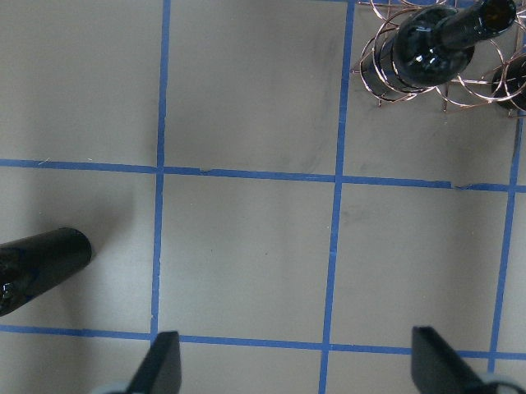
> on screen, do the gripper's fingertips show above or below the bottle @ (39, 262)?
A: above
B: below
B
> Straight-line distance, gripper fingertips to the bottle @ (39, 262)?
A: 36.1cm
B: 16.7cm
A
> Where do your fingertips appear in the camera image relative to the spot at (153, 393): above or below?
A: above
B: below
A
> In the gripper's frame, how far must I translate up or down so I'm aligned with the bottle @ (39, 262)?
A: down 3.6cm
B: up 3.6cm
A
